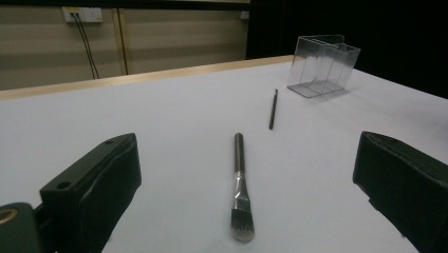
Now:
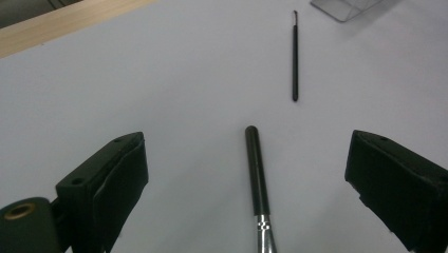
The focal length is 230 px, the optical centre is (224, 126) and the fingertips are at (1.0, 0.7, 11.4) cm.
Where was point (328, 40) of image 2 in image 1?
[297, 105]
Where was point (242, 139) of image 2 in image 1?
[230, 143]
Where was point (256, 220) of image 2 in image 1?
[235, 176]
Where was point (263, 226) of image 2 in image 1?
[238, 176]
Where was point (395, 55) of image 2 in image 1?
[343, 116]
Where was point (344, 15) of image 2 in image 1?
[309, 94]
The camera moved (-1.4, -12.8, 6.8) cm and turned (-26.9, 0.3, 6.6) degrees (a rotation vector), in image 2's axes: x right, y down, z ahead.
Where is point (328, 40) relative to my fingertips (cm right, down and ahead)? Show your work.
Same point in image 1: (297, 105)
Lens distortion: small
With the camera's turn undone = (297, 105) rotated by (26.9, -0.3, -6.6) degrees = (299, -29)
Disparity in y = -29 - 40 = -69 px
Pixels from centre = -29 - 126 = -155 px
Depth = (focal length * move down - pixels from centre * move ahead) / disparity = (230 * (-12.8) - (-155) * 6.8) / (-69) = (-2944 - (-1054)) / (-69) = -1890 / (-69) = 27.4 cm
Right of the camera ~ 12.5 cm
Down from the camera ~ -10.4 cm
Offset = (right, down, depth) - fingertips = (12.5, -10.4, 27.4) - (1.0, 0.7, 11.4) = (11.5, -11.1, 16.0) cm
Between the fingers? no
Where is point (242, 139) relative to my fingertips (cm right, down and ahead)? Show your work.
Same point in image 1: (230, 143)
Lens distortion: small
With the camera's turn undone = (230, 143) rotated by (26.9, -0.3, -6.6) degrees = (225, 29)
Disparity in y = 29 - 139 = -110 px
Pixels from centre = 29 - 126 = -97 px
Depth = (focal length * move down - pixels from centre * move ahead) / disparity = (230 * (-12.8) - (-97) * 6.8) / (-110) = (-2944 - (-659.6)) / (-110) = -2284.4 / (-110) = 20.8 cm
Right of the camera = (x - centre x) * depth / focal length = (242 - 224) * 20.8 / 230 = 1.6 cm
Down from the camera = (y - centre y) * depth / focal length = (139 - 126) * 20.8 / 230 = 1.2 cm
Offset = (right, down, depth) - fingertips = (1.6, 1.2, 20.8) - (1.0, 0.7, 11.4) = (0.6, 0.5, 9.4) cm
Between the fingers? no
